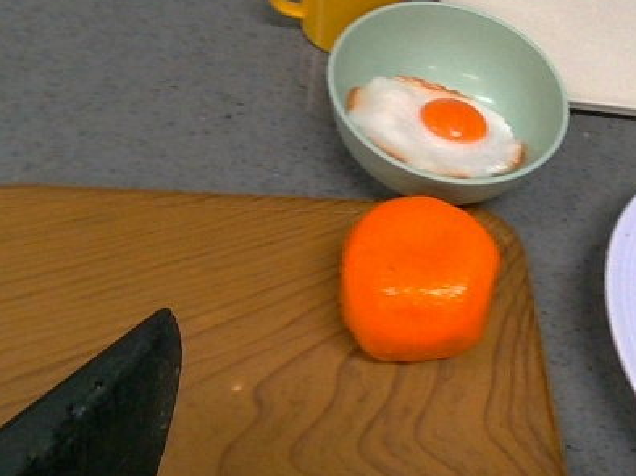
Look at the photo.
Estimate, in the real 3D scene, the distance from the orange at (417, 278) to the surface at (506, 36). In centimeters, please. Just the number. 19.0
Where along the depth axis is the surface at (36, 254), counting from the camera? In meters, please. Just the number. 0.320
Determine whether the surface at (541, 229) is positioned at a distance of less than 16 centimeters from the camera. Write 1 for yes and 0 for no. 0
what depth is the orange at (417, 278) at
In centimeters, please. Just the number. 26.4
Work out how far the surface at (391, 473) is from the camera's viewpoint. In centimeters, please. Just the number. 28.0
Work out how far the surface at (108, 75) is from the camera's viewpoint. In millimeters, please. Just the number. 403
